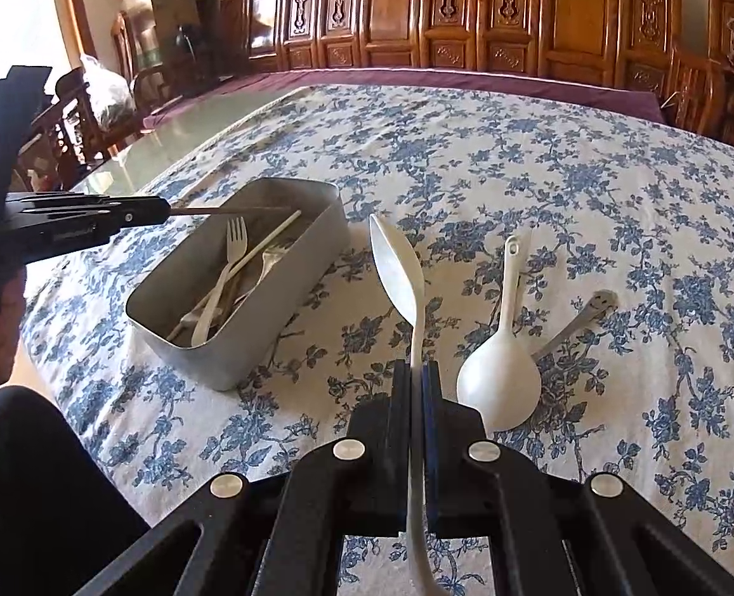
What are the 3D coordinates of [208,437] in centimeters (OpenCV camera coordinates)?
(-11.7, 10.1, 25.6)

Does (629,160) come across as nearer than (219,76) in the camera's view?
Yes

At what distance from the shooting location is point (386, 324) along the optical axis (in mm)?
302

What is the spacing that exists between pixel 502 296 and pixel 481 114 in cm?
42.9

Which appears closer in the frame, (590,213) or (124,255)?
(590,213)

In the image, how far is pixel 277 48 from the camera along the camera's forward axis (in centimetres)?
155.7

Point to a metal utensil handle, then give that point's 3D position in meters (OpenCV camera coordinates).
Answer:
(585,314), at (0.169, 0.015, 0.272)

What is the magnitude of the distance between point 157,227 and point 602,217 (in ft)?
1.819

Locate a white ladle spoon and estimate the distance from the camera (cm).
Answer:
(497, 373), 22.2 cm

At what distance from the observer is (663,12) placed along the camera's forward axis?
27.60 inches

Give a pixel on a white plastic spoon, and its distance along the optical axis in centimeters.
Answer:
(396,260), 15.5 centimeters

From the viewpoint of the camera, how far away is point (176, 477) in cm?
23.4

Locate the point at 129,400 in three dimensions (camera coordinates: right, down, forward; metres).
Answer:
(-0.208, 0.090, 0.287)

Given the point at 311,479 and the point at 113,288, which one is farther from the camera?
the point at 113,288

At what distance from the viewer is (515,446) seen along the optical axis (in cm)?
21.6

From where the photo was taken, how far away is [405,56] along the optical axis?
128.4 cm

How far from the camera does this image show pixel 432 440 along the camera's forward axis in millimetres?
85

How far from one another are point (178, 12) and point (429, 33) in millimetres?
1399

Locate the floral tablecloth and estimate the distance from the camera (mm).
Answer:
[608,205], 360 mm

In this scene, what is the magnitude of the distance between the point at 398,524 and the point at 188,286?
1.125 feet

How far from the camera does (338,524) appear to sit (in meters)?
0.065
